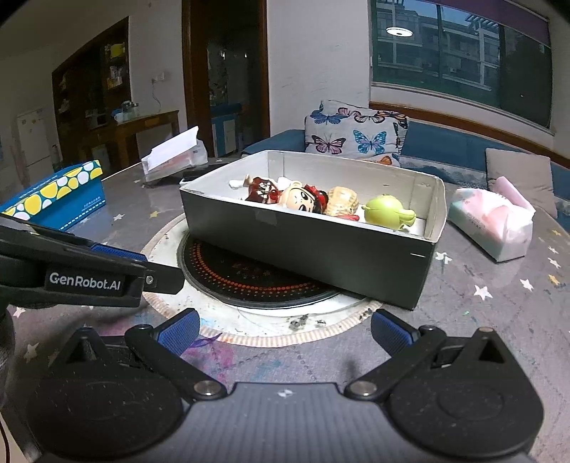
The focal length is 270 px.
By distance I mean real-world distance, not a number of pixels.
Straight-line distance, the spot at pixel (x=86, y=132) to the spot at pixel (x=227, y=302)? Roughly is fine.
466 cm
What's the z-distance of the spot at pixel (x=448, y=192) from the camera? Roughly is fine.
47 cm
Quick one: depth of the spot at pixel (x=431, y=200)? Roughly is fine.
33 cm
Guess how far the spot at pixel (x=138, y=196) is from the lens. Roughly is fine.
48 cm
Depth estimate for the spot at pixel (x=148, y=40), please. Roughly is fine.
186 cm
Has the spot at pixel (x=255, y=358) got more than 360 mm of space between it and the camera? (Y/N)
N
